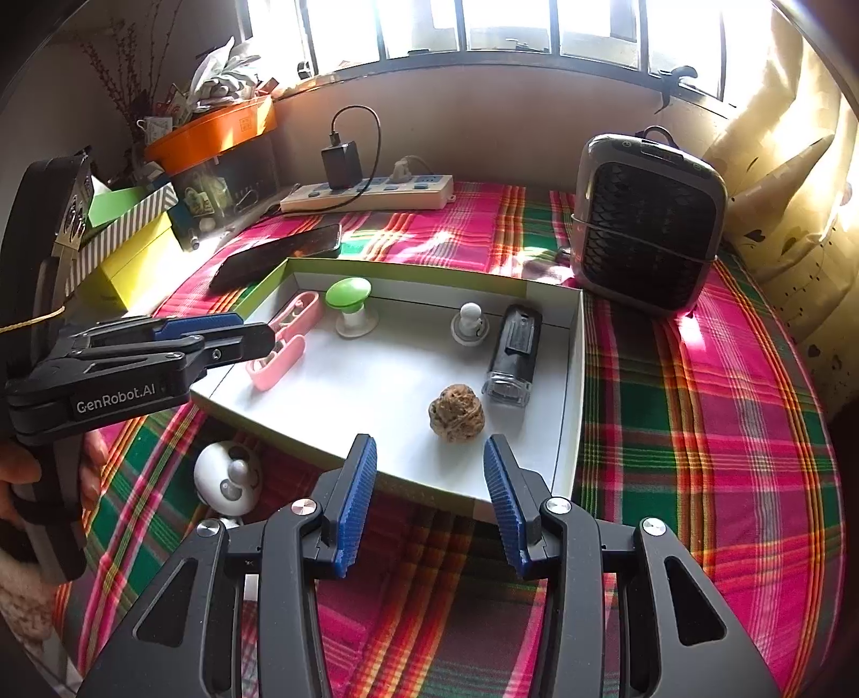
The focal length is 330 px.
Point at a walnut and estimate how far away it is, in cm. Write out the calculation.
Pixel: (457, 420)
Edge pixels: (438, 396), (476, 434)
Size in pixels = √((476 − 438)² + (434 − 396)²) = 54 px
Actual size ≈ 2.7 cm
Depth = focal length × actual size ÷ size in pixels = 330 × 2.7 ÷ 54 = 16.5 cm
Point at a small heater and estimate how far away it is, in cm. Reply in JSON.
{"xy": [648, 216], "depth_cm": 17.3}
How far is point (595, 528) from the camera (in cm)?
6.6
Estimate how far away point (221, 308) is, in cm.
29.3
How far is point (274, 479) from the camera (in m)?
0.168
